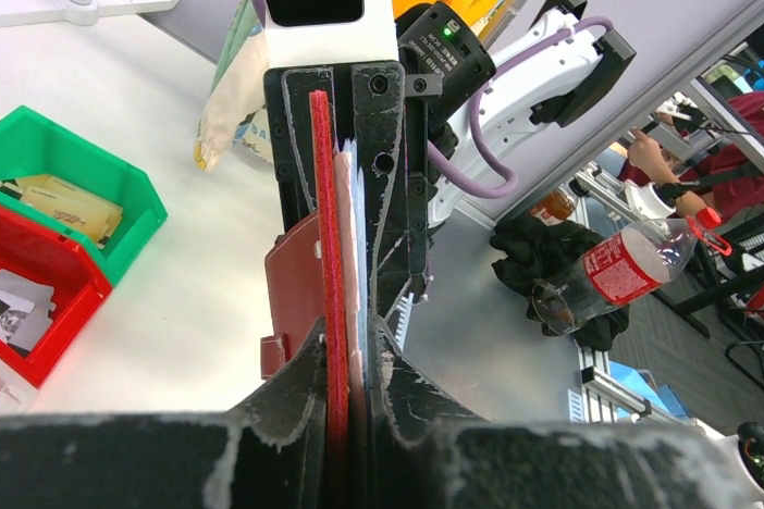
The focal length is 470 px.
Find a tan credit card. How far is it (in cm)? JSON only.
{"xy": [85, 216], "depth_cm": 53.1}
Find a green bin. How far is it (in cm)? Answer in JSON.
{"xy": [27, 147], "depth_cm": 51.2}
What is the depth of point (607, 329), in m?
0.930
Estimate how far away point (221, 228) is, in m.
0.632
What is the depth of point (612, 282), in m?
0.742
